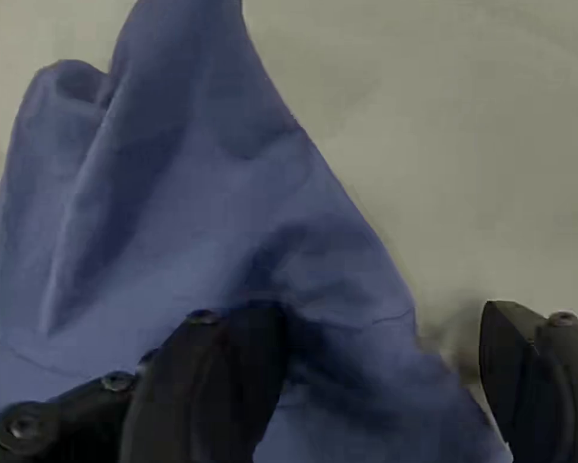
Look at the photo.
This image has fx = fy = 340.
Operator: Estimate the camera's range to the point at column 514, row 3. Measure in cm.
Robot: Estimated at 13 centimetres.
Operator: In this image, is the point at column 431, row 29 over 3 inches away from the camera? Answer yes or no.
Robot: yes
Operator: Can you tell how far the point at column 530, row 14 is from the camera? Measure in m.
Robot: 0.12 metres or so.
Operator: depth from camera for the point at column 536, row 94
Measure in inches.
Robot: I'd estimate 5 inches.
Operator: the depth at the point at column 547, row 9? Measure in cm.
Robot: Maybe 12 centimetres.
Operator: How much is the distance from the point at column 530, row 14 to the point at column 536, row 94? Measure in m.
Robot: I get 0.06 metres.
